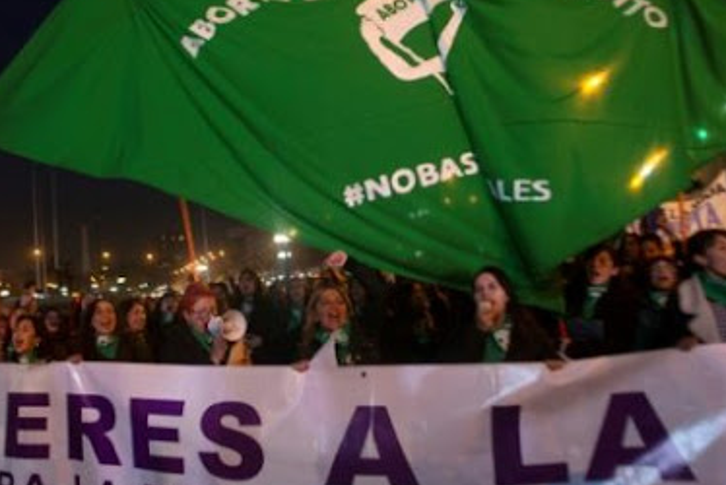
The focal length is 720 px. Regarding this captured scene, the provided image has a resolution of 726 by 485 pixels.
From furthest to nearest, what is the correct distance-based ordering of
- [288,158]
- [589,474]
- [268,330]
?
[268,330] > [288,158] > [589,474]

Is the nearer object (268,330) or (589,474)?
(589,474)

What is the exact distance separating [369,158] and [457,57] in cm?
67

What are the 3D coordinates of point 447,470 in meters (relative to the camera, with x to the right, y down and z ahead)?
(0.37, 1.01, 3.22)

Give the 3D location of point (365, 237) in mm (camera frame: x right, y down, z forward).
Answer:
(12, -24, 3539)

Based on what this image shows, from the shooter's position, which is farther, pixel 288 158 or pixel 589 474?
pixel 288 158

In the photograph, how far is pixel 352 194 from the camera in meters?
3.56

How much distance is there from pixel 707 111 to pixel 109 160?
118 inches

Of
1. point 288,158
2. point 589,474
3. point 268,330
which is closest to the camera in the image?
point 589,474

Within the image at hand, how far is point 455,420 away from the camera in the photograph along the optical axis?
3.24m

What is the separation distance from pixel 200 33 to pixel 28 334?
9.61 ft

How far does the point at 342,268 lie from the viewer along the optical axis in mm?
7126

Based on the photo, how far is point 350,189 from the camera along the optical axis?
11.7ft

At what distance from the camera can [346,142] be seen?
3.61 m

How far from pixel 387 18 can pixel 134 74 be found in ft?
4.51

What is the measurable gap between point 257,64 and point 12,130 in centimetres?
138

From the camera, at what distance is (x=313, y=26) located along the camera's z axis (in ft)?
12.3

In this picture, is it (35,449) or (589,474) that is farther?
(35,449)

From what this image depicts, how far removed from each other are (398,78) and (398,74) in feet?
0.07

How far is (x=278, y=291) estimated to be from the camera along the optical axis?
1039cm

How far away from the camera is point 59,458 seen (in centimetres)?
385

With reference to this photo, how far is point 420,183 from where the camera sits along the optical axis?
3.54 meters

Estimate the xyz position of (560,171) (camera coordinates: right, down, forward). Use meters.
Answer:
(0.93, -0.34, 3.47)
